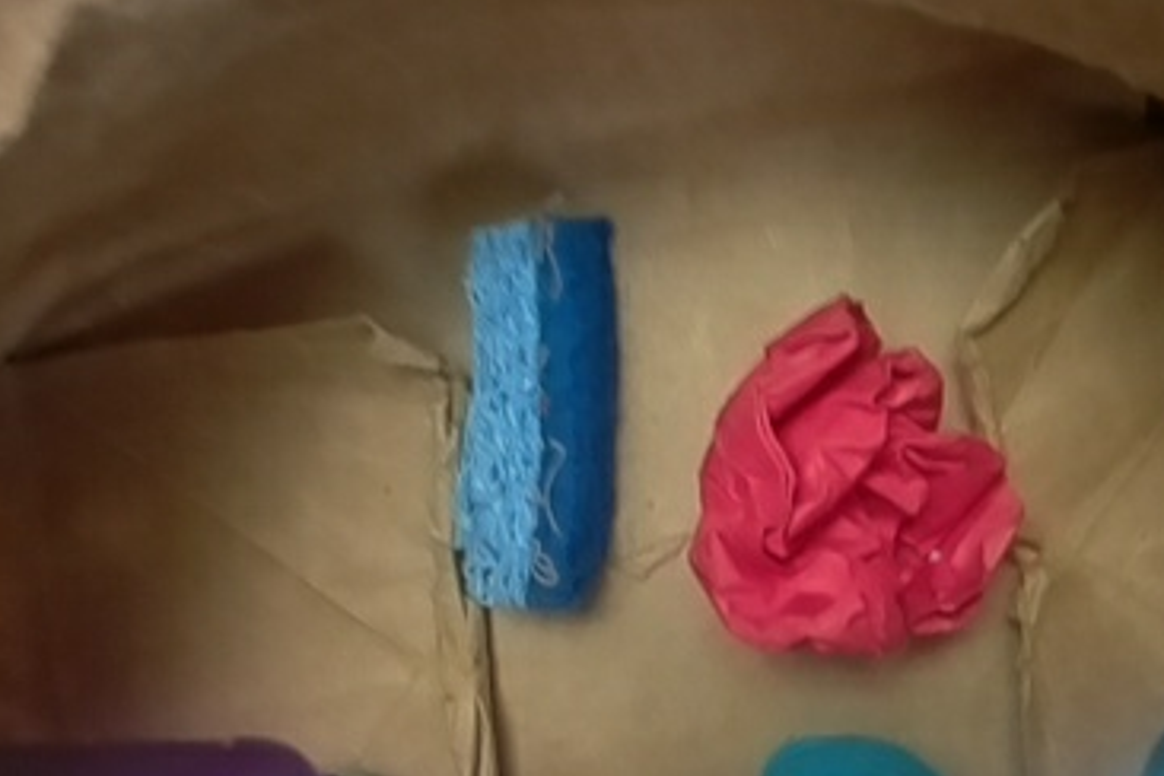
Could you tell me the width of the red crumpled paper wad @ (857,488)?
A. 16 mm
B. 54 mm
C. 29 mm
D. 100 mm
B. 54 mm

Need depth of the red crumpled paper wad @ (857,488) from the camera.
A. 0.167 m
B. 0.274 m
A. 0.167 m

